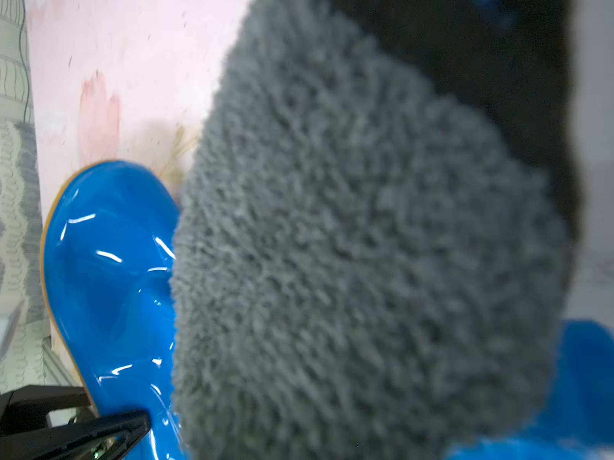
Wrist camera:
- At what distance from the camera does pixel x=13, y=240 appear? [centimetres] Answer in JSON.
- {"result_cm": 40.6}
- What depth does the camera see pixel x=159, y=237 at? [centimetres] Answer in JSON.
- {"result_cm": 16.9}
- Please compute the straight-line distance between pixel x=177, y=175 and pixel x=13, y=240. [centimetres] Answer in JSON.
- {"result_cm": 46.4}
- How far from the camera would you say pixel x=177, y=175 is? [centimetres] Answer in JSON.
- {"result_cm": 20.6}
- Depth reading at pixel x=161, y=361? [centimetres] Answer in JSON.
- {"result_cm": 18.1}
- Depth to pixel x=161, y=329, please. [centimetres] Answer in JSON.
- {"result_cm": 17.6}
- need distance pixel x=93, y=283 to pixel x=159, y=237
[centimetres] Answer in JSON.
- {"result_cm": 5.2}
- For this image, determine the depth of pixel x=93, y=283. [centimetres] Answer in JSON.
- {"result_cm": 16.0}
